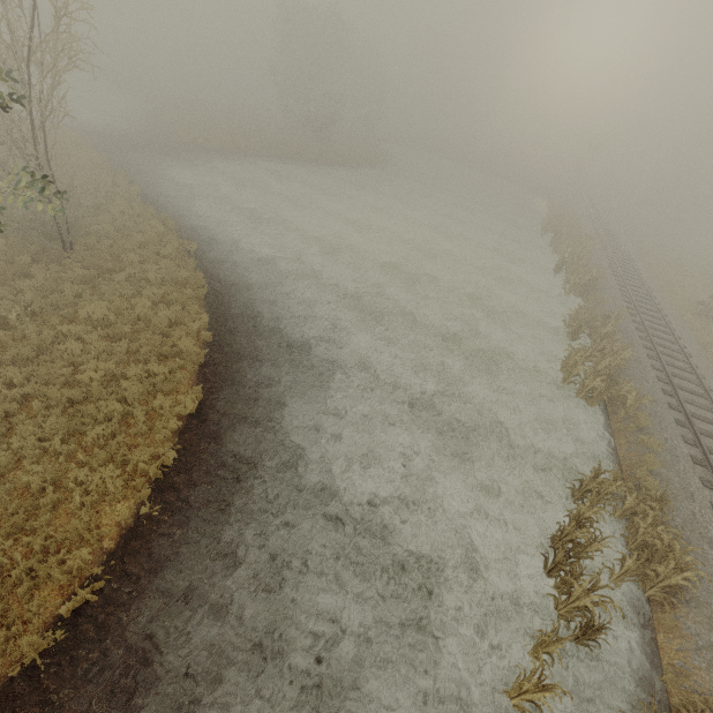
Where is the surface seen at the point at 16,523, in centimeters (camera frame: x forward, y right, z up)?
(706, -655, -322)

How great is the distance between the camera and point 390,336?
52.5 feet

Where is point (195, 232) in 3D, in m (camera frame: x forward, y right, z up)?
(19.65, -8.55, 6.57)

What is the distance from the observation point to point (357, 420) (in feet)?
38.4

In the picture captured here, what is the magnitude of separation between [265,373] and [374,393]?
12.4 feet

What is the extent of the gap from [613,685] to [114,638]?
9.74 meters

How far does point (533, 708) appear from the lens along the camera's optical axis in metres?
6.97

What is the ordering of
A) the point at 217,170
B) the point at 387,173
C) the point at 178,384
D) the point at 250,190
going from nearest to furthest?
the point at 178,384
the point at 250,190
the point at 217,170
the point at 387,173

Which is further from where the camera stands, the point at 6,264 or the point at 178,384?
the point at 6,264

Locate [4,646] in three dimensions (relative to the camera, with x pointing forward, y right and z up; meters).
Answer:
(5.56, -5.37, -4.43)

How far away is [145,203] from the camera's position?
21.1 metres

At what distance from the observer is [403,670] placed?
6.98 meters

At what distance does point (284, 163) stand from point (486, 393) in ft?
103

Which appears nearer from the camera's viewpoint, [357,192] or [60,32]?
[60,32]

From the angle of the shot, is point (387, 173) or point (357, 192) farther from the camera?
point (387, 173)

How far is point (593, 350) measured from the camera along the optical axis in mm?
17243

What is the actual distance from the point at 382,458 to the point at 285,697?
18.6 ft

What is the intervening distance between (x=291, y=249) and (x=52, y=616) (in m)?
17.9

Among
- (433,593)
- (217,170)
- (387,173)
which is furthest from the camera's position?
(387,173)

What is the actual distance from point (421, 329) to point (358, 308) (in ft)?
10.1
